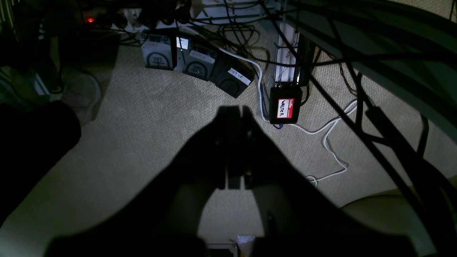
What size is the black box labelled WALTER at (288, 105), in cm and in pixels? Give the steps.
Physical span ≈ 10.3 cm
Edge pixels: (269, 105), (300, 105)
Span in pixels = 300 - 269 = 31 px
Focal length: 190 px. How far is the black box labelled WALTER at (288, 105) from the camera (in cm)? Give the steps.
Depth = focal length · physical span / span in pixels = 190 · 10.3 / 31 = 63.1 cm
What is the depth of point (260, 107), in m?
0.764
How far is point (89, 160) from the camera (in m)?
0.916
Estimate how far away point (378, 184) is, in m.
1.002
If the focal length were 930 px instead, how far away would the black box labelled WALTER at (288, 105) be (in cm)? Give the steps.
Depth = focal length · physical span / span in pixels = 930 · 10.3 / 31 = 309.0 cm
